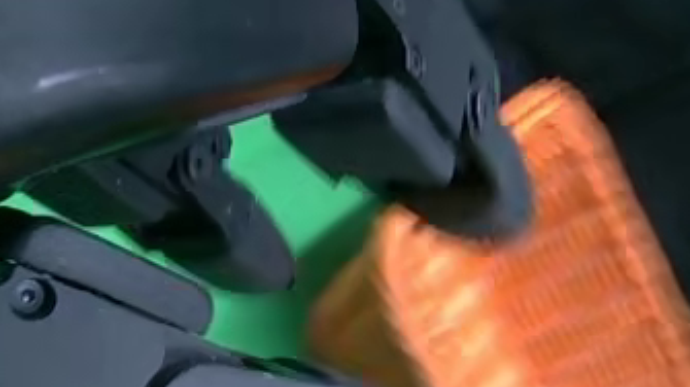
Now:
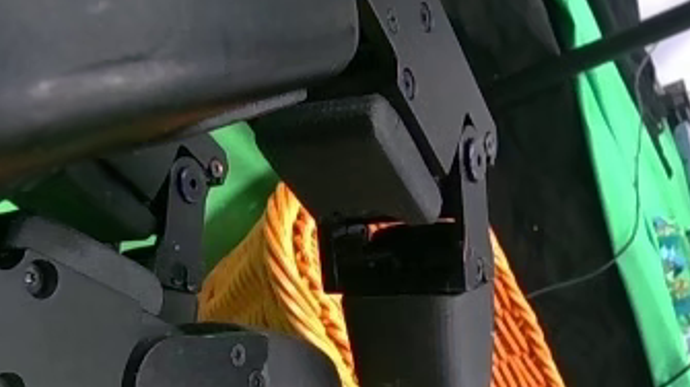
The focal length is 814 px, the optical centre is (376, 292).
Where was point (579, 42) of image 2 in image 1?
out of view
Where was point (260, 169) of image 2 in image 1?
hidden
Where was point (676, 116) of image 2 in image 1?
out of view
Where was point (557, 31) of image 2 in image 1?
out of view
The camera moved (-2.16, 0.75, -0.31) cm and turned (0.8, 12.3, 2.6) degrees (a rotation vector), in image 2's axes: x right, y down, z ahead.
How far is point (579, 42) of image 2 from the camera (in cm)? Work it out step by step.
Same point in image 1: out of view, so can't triangulate
Depth by eye ≈ 85.5 cm
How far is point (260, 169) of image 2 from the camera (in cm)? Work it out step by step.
Same point in image 1: hidden, so can't triangulate
Depth by eye ≈ 40.9 cm
